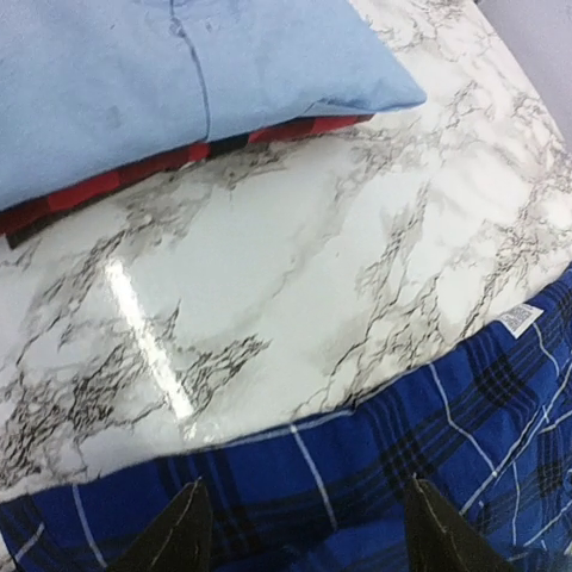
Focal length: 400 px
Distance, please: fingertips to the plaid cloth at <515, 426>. 10.0 in.
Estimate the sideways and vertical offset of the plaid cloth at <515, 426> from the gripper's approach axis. 6.5 in to the right, then 4.9 in down.
